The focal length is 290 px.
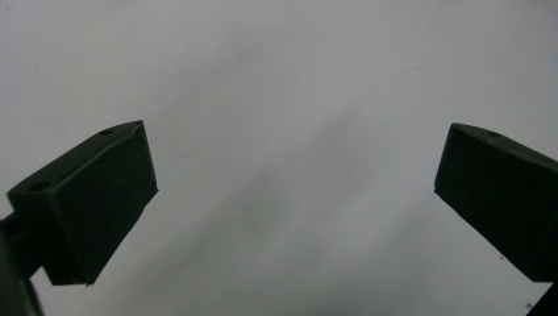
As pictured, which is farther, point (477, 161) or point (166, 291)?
point (166, 291)

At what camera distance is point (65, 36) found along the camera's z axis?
17.5cm

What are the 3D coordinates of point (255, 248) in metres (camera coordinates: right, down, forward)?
(-0.011, 0.044, 0.141)

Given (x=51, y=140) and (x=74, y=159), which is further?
(x=51, y=140)

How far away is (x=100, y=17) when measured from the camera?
18.0 centimetres

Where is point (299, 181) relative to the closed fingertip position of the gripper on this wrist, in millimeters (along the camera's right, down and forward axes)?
(6, 17, 45)

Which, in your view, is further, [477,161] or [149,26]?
[149,26]

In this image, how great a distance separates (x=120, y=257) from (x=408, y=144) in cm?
16.2

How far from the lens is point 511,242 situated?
0.068 m

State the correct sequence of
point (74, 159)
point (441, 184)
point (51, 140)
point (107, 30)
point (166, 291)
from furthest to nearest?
1. point (107, 30)
2. point (51, 140)
3. point (166, 291)
4. point (441, 184)
5. point (74, 159)

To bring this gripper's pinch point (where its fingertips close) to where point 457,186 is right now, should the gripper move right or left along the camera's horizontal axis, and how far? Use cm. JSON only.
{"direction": "right", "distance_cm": 4.8}

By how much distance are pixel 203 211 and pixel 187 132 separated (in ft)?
0.148

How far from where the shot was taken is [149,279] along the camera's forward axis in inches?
5.31

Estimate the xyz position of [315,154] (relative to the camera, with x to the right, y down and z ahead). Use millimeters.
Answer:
(20, -2, 157)

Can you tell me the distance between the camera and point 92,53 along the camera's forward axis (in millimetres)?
172

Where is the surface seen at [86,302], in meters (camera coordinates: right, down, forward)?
(-0.089, 0.067, 0.131)

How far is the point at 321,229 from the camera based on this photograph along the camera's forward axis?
145mm

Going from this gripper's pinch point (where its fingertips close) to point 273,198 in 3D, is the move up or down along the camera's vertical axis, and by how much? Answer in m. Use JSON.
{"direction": "down", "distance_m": 0.025}

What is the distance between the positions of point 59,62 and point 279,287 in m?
0.180

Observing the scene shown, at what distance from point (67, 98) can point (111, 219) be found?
0.439ft

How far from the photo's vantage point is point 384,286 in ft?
0.451

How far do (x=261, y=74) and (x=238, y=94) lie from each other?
0.74 inches

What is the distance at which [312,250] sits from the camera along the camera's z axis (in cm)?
14.2

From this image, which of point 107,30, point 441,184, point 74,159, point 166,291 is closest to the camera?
point 74,159

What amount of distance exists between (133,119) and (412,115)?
6.32 inches

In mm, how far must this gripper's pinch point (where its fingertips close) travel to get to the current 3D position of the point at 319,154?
53

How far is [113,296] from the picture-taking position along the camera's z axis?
0.434 ft
